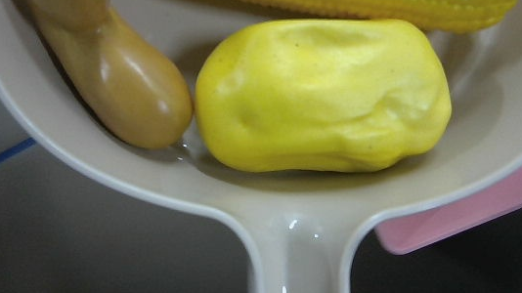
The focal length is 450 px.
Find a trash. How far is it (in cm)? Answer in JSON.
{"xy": [321, 93], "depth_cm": 15.2}
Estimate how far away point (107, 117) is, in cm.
16.3
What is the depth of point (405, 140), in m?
0.160
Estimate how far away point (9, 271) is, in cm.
52.1
